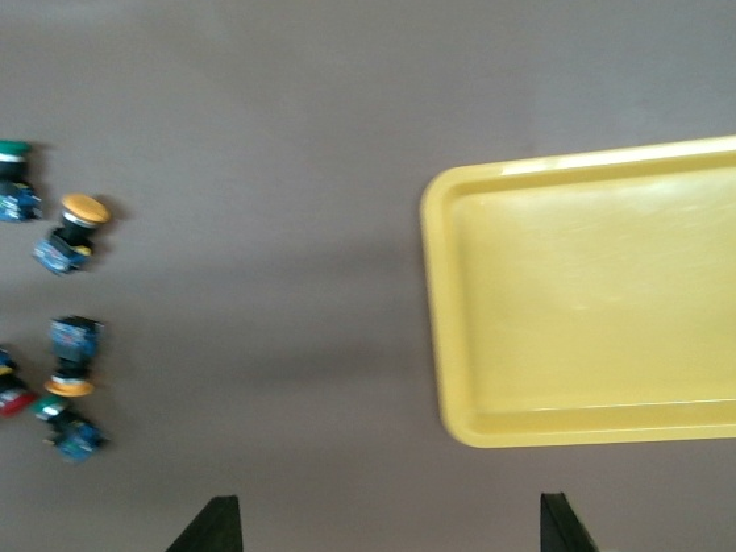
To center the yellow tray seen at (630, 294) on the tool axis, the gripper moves 20.4 centimetres to the right and 4.5 centimetres up.
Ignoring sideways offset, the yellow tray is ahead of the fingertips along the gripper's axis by 31.1 centimetres.
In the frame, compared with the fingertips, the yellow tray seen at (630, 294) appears higher.
